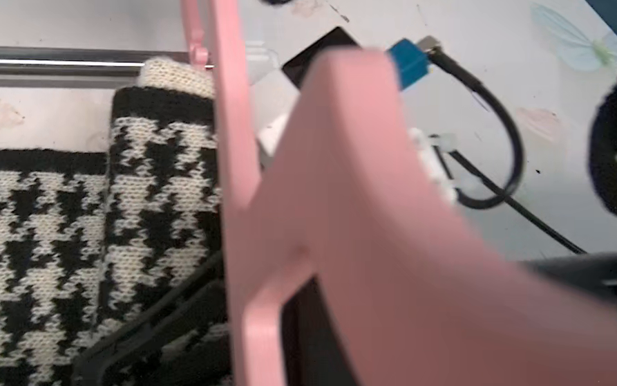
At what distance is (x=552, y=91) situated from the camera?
420 mm

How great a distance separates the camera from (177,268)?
17.5cm

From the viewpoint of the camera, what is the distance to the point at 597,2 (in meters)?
0.565

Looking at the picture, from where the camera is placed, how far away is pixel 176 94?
0.211 meters

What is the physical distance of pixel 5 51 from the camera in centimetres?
22.4

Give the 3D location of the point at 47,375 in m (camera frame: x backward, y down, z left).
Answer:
(-0.172, 0.070, 0.106)

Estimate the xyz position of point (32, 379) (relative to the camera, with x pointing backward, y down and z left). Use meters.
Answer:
(-0.169, 0.071, 0.111)

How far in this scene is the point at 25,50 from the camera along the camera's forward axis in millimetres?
230

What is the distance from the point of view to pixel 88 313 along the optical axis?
0.189 metres

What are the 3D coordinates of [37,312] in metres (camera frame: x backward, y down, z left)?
(-0.181, 0.049, 0.116)

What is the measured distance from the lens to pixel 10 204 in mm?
197

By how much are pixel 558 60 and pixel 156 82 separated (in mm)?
365

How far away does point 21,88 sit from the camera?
23.0 cm

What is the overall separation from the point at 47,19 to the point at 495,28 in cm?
36.4
